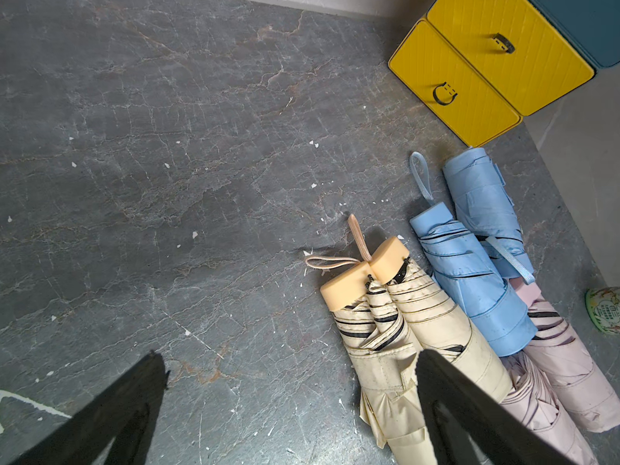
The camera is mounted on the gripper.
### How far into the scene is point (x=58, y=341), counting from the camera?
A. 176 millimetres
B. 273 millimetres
A.

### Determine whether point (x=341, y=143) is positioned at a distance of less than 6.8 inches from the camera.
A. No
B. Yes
A.

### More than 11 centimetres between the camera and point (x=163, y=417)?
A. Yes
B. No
A.

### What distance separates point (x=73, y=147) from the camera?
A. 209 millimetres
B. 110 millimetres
A.

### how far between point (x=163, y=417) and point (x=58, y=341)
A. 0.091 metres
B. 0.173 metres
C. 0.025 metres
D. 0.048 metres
A.

